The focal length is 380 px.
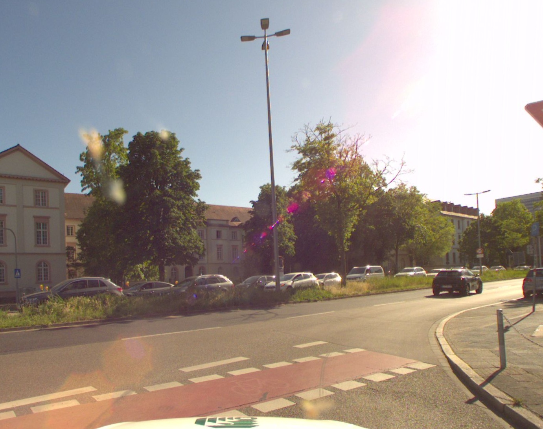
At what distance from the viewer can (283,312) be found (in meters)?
14.8

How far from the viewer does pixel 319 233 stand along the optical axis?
2234 inches

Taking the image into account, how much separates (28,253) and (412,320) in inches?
1479

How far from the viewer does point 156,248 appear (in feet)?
112

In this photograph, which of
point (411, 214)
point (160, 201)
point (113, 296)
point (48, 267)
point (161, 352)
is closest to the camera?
point (161, 352)

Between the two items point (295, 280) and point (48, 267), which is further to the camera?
point (48, 267)

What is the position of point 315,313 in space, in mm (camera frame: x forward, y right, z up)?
(14715, 1636, -3777)

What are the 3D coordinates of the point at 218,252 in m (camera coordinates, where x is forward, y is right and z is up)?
(78.75, -11.49, -7.91)

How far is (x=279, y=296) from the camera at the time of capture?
62.4 ft

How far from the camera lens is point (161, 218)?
35419 millimetres

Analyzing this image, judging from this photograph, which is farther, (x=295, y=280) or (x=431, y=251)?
(x=431, y=251)

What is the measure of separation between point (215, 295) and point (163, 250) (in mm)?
20795

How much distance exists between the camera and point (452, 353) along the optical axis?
24.5 feet

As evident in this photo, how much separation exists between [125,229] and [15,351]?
3352cm

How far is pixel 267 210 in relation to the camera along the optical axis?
44867mm

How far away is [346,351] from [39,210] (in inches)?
1568

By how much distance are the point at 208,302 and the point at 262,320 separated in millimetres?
3933

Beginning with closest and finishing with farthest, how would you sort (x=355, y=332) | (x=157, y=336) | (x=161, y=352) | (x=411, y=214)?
(x=161, y=352)
(x=157, y=336)
(x=355, y=332)
(x=411, y=214)

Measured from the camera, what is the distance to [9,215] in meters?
35.7

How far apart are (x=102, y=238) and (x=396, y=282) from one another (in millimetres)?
30302

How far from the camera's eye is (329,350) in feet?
25.0

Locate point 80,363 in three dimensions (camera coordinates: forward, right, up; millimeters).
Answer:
(6198, -3463, -2619)

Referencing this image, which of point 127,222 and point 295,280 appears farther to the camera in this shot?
point 127,222
